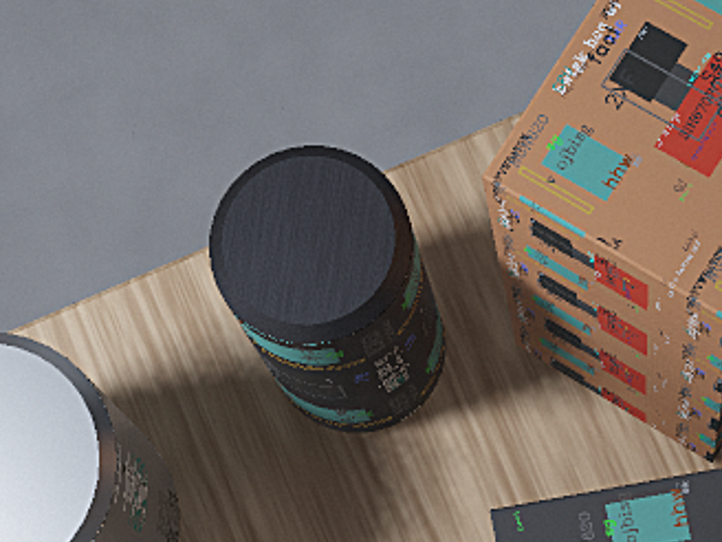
(1) Let me know the depth of the box at (683, 188). In metres, please.
Solution: ~0.617 m
(2) closer to camera: the can at (14, 490) or point (489, 98)?
Solution: the can at (14, 490)
(3) Is it more than 0.35 m from the camera to point (674, 23)? (Y/N)
Solution: Y
